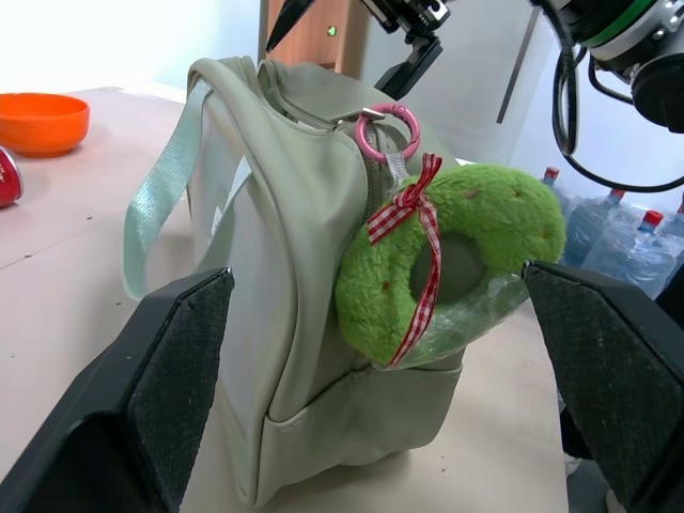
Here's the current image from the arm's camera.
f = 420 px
The point at x=279, y=229 appears at a camera distance of 13.0 cm.
The distance from the camera to the point at x=428, y=34 exceeds that to the point at x=657, y=381 by 23.6 cm.
From the point at x=657, y=381 to the point at x=279, y=229 it is 9.9 cm.
Going straight from the point at x=502, y=247 to the point at x=440, y=305 covers 2.8 cm.
The point at x=588, y=442 lies at roughly 7.7 cm from the camera.
